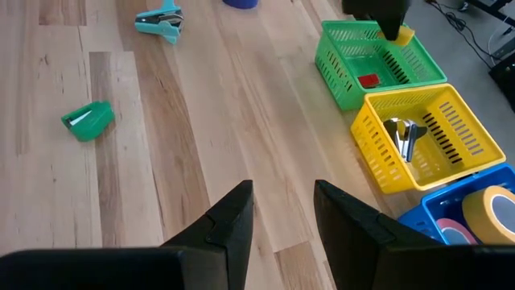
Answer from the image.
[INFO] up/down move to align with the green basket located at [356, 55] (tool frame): up 4.5 centimetres
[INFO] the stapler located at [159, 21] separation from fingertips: 28.7 centimetres
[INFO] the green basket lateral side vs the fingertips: right
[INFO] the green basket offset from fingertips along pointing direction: 32.6 centimetres
